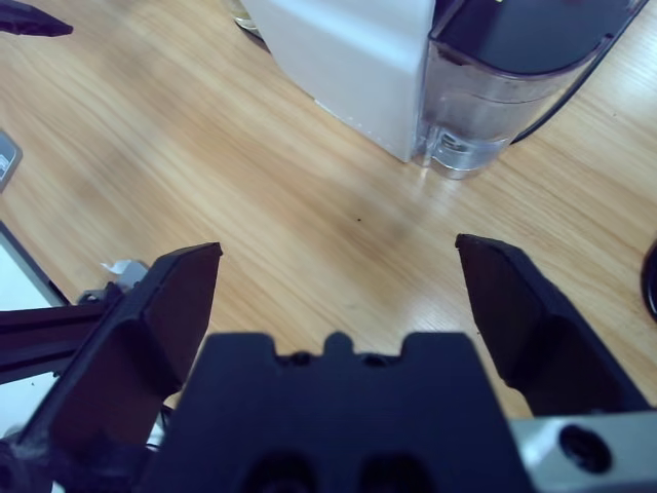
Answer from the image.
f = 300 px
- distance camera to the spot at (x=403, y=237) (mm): 310
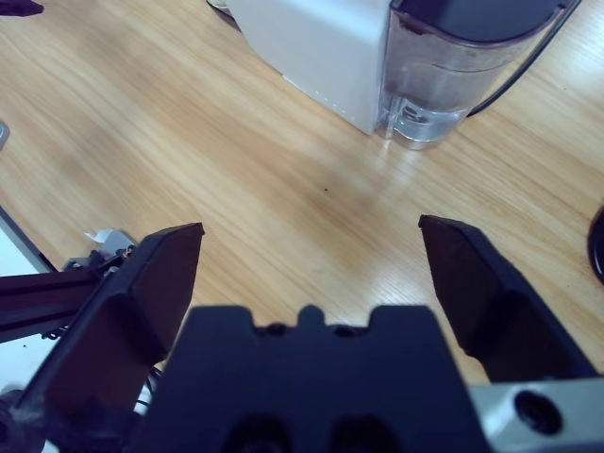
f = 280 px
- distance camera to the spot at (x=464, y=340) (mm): 87
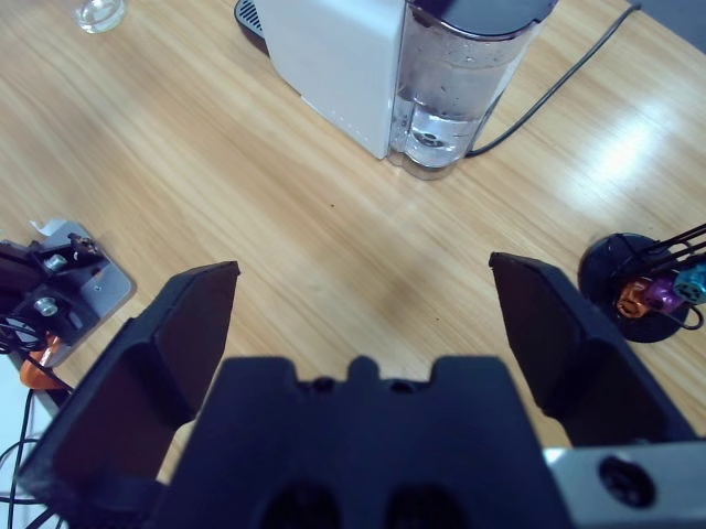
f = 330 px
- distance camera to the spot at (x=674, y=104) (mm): 384
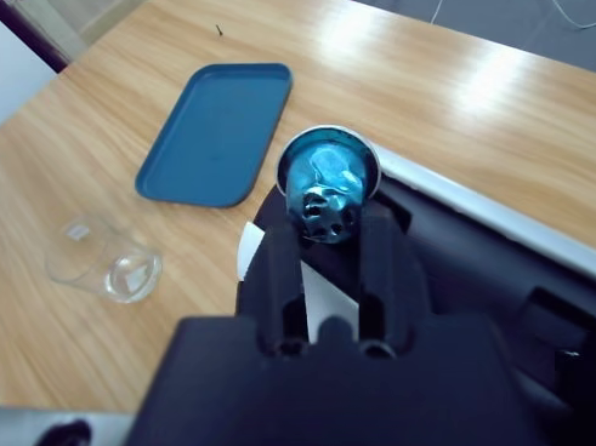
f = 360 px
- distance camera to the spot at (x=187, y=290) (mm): 408
